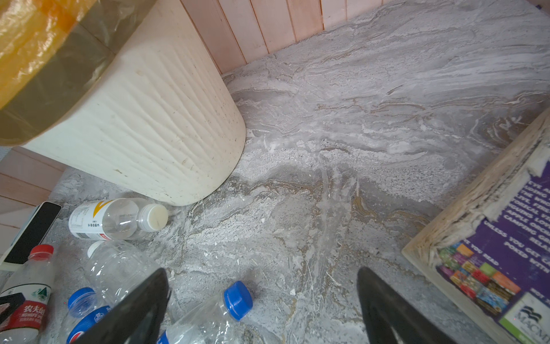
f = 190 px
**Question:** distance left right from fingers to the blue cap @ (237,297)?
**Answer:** left: 2.2 centimeters

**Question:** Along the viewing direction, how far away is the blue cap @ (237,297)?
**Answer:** 19.5 centimeters

